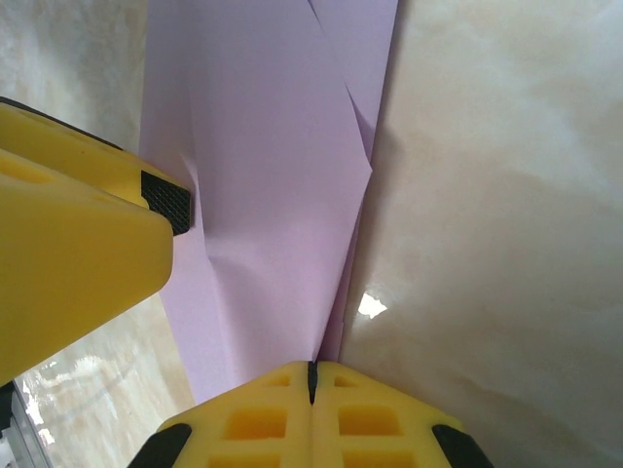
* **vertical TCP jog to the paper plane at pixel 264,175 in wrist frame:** 4.4 cm up
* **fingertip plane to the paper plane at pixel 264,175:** 2.8 cm
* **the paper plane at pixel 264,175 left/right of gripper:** Left
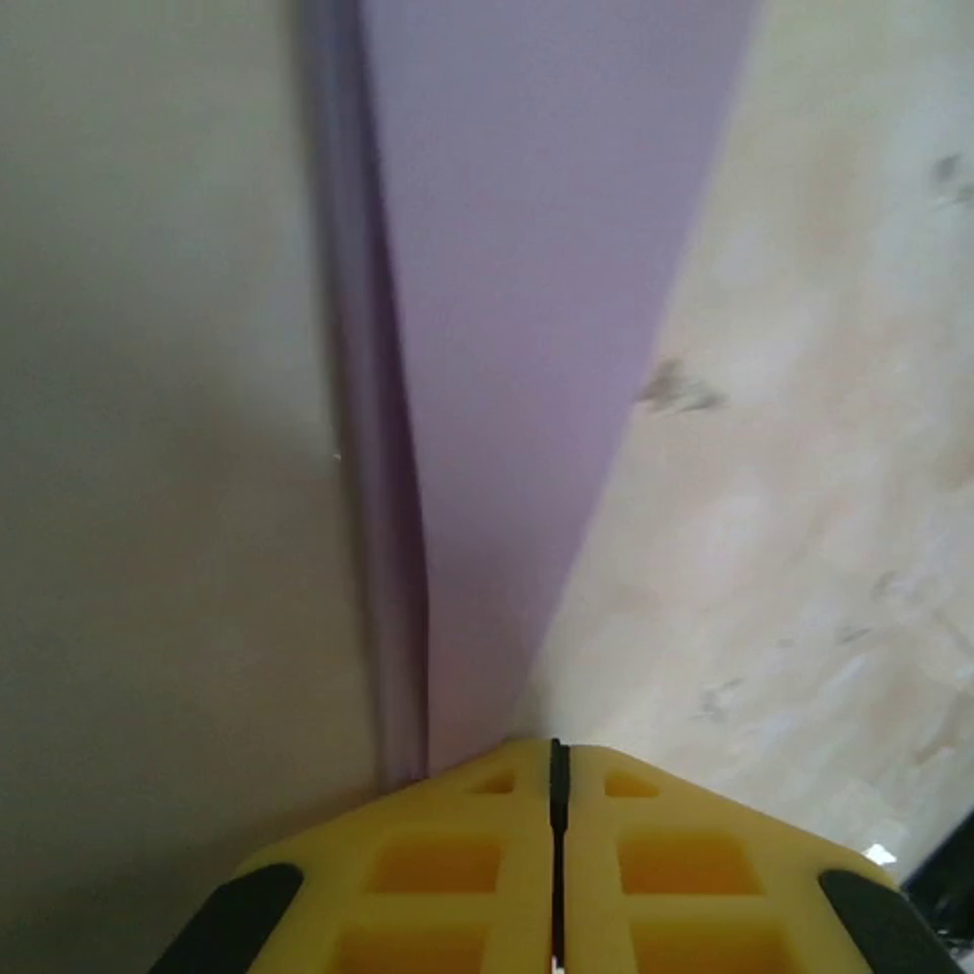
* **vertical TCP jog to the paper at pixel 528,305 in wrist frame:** 5.6 cm up
